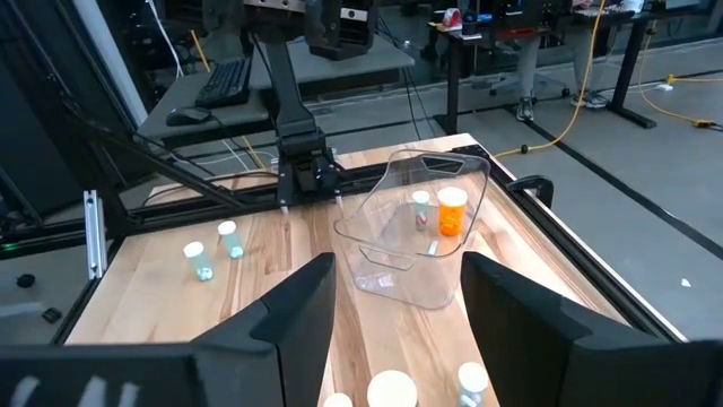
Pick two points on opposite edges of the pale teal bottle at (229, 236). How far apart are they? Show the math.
Real span ≈ 6.4 cm
Edges: (225, 222), (236, 258)
Span in the image = √((236 − 225)² + (258 − 222)²) = 38 px
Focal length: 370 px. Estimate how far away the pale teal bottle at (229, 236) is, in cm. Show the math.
Distance = focal length × real span ÷ span in the image = 370 × 6.4 ÷ 38 = 62.3 cm
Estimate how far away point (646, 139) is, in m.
2.52
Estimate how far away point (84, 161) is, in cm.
59.5
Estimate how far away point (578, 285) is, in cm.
49.2
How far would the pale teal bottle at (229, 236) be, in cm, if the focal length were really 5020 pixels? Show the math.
Distance = focal length × real span ÷ span in the image = 5020 × 6.4 ÷ 38 = 845.5 cm
